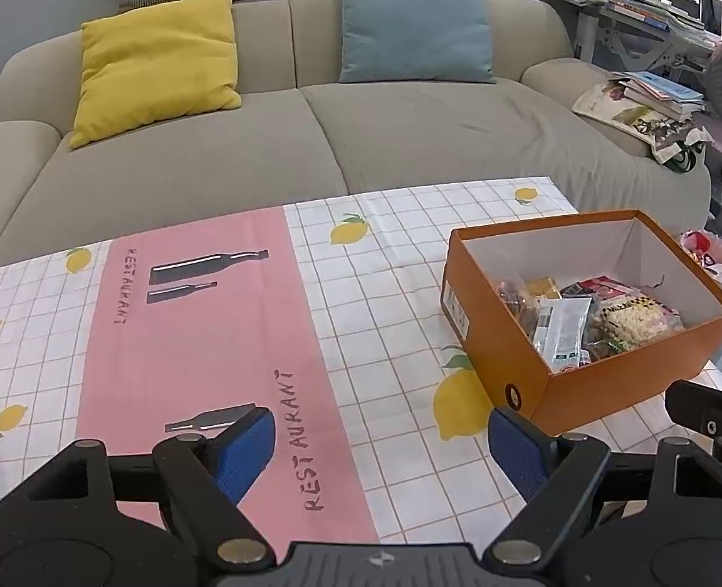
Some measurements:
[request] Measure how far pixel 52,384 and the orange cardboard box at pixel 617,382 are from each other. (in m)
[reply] I'd say 0.626 metres.
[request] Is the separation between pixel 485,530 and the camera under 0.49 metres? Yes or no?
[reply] Yes
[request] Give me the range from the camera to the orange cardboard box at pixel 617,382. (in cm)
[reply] Close to 39.3 centimetres.
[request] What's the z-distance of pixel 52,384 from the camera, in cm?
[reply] 46.9 centimetres, roughly.
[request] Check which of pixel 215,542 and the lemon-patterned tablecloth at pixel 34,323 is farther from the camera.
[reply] It's the lemon-patterned tablecloth at pixel 34,323.
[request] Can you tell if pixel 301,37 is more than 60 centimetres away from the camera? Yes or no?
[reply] Yes
